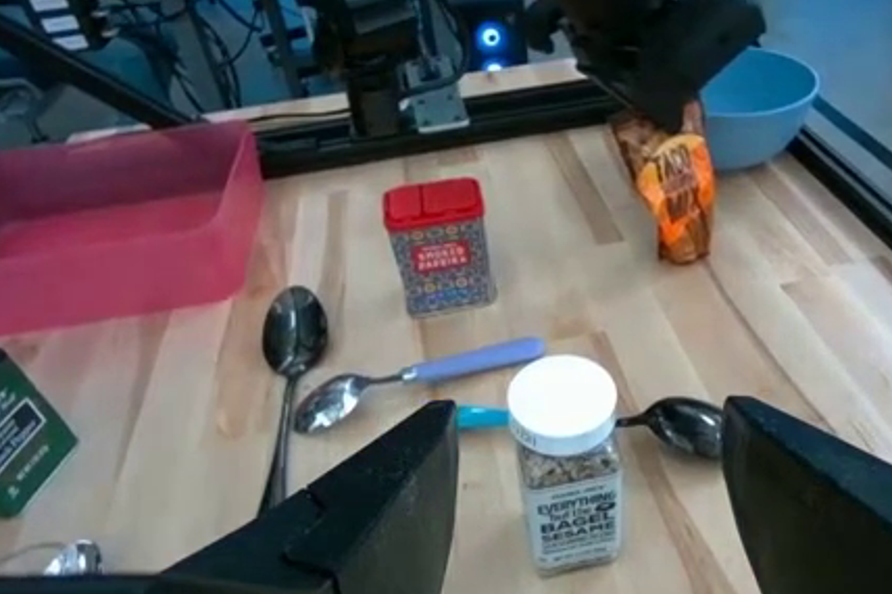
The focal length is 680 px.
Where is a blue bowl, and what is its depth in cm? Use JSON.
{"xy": [759, 94], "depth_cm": 62.7}
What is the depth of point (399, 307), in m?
0.496
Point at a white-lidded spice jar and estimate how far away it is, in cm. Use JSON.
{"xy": [559, 390], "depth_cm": 27.9}
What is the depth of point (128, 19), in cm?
151.1
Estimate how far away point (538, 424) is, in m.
0.267
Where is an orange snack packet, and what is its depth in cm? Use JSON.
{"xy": [665, 159], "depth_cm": 47.5}
